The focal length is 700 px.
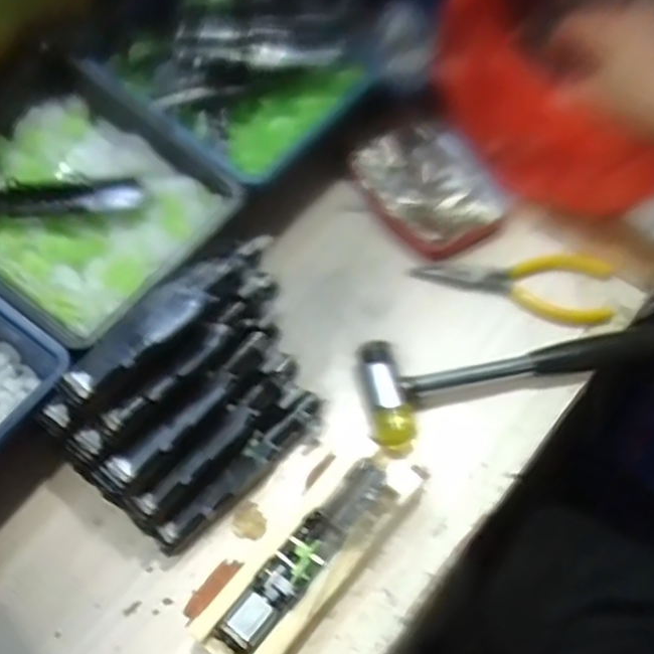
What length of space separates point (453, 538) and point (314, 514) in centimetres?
8.0

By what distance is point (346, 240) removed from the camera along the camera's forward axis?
49.0 cm

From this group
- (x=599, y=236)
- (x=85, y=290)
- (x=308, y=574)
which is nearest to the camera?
(x=308, y=574)

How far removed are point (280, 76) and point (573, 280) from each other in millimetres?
241

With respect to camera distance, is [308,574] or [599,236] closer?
[308,574]

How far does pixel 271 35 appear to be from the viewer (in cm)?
48.9

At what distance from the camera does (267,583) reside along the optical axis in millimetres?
348

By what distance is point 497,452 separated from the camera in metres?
0.41

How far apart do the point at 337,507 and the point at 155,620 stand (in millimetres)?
114

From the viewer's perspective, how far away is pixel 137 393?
34.4 centimetres

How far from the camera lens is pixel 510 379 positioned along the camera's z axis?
0.42m

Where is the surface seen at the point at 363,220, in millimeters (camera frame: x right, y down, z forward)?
(25, -72, 493)

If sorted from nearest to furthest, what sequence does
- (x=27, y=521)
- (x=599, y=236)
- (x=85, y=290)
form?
(x=27, y=521) → (x=85, y=290) → (x=599, y=236)

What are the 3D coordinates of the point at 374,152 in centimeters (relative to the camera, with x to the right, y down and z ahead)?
(3.5, -12.5, 51.9)

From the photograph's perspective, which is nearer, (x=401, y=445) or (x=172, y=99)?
(x=401, y=445)

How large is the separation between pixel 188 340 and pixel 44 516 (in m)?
0.14

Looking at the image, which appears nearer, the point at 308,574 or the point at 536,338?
the point at 308,574

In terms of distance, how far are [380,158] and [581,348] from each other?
0.20 meters

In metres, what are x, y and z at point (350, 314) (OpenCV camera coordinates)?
(0.016, -0.007, 0.463)

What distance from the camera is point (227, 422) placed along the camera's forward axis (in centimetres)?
38.0

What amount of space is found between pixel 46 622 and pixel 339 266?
28.2cm

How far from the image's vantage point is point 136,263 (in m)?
0.43

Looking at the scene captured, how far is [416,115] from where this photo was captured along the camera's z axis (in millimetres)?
520
